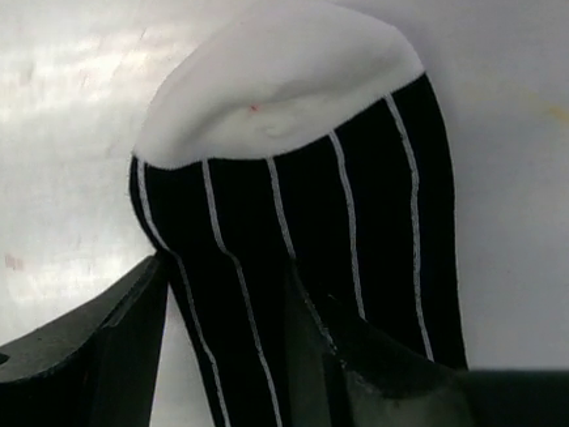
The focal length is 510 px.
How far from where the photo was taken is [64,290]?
5.98 inches

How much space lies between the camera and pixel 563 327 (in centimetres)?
16.1

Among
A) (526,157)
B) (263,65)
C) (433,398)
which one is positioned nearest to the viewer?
(433,398)

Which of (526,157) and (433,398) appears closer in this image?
(433,398)

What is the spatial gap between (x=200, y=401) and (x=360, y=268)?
0.071m

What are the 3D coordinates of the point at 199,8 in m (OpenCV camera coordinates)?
(-0.022, -0.053, 0.130)

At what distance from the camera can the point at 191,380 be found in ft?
0.533

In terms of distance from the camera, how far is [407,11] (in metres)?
0.133

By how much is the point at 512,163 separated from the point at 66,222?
128mm

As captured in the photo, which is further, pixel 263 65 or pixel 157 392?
pixel 157 392

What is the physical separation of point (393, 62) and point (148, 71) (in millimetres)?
63

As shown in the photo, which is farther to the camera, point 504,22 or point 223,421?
point 223,421

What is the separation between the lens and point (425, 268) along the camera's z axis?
0.141 m

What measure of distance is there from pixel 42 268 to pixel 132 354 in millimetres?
64

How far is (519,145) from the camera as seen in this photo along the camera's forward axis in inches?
5.68

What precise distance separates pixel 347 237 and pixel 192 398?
0.076m

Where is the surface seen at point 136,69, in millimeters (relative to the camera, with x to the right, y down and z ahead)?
(-40, -39, 134)

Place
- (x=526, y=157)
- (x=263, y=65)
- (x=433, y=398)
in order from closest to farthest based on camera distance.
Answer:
(x=433, y=398), (x=263, y=65), (x=526, y=157)

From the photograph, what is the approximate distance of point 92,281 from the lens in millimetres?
151

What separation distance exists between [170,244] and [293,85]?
0.054 metres

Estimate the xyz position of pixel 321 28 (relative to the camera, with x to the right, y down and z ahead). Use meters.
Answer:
(0.009, -0.045, 0.123)

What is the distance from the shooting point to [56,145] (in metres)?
0.139

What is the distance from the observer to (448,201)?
138 mm
